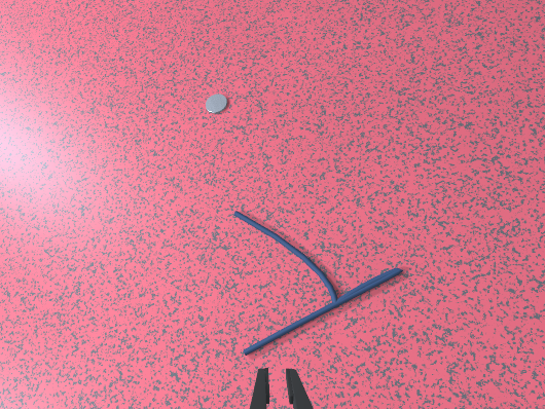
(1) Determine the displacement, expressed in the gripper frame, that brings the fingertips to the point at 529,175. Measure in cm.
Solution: Right by 18.8cm / up by 7.9cm / forward by 13.3cm
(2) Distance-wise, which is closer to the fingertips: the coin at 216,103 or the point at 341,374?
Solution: The point at 341,374
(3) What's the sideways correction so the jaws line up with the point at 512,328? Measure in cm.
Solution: Right by 15.6cm
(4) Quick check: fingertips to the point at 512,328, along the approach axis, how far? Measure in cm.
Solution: Roughly 8.1cm
